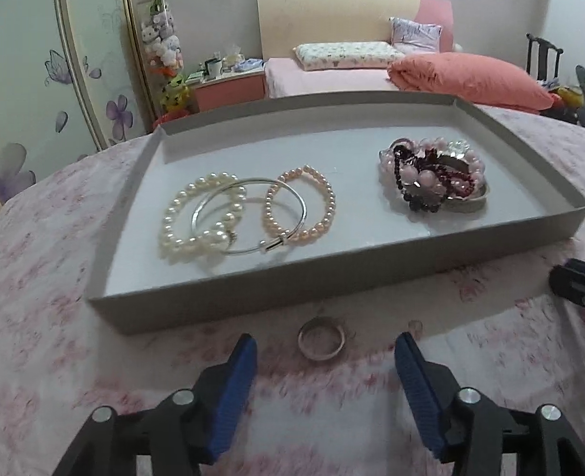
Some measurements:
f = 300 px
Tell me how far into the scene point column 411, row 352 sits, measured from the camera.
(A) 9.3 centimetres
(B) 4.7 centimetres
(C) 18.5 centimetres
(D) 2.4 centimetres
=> A
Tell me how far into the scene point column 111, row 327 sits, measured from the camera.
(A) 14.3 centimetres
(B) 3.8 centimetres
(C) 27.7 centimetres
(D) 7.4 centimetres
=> A
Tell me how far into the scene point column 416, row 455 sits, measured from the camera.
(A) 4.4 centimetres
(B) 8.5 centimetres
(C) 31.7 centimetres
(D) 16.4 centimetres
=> B
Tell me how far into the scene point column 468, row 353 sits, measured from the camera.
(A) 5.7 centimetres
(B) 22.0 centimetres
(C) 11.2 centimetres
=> C
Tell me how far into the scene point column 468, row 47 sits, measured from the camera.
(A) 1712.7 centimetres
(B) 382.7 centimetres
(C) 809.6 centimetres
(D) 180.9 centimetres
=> D
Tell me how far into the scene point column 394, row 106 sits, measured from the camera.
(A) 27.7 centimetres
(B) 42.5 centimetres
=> A
